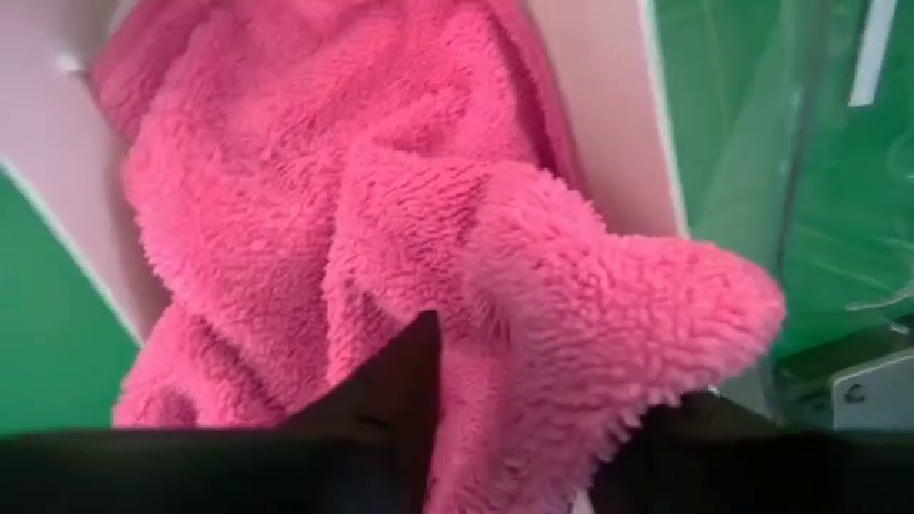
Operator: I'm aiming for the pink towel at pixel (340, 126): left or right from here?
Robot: left
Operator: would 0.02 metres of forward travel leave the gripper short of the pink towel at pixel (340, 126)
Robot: yes
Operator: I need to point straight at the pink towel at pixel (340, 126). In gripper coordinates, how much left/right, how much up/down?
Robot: 0.042 metres left, 0.045 metres up
